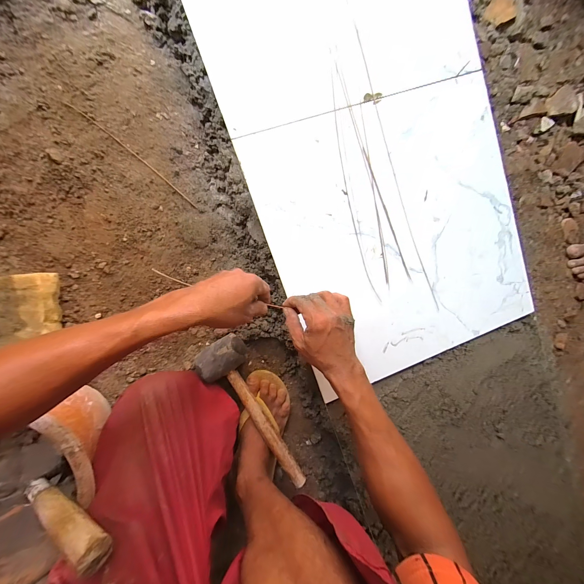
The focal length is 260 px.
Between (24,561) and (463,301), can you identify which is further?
(463,301)

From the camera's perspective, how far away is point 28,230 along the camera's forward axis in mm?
435

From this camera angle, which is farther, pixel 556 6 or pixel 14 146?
pixel 556 6

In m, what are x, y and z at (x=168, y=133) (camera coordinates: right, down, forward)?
(-0.222, -0.285, 0.458)

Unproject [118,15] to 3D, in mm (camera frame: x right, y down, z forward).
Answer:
(-286, -454, 419)

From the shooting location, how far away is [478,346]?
539 mm

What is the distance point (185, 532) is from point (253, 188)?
0.472m

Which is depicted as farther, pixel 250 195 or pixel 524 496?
pixel 524 496

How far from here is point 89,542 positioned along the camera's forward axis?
0.857 ft

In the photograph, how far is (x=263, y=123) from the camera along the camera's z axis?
17.26 inches

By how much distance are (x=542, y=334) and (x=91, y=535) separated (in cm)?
96.7

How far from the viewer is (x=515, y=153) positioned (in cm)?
58.9

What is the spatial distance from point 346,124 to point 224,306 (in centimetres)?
39.5

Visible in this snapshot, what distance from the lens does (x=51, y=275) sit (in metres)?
0.429

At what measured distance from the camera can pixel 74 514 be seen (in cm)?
28.8

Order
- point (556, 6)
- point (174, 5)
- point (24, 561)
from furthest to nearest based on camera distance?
point (556, 6) → point (174, 5) → point (24, 561)

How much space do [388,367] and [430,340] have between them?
0.332 ft

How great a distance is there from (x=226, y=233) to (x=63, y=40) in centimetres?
39.4

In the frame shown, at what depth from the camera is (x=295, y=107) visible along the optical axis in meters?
0.447

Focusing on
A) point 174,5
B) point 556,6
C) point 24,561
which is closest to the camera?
point 24,561

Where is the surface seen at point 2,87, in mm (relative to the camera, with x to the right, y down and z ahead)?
(-464, -328, 410)

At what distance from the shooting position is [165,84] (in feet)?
1.472

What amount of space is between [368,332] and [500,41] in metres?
0.718
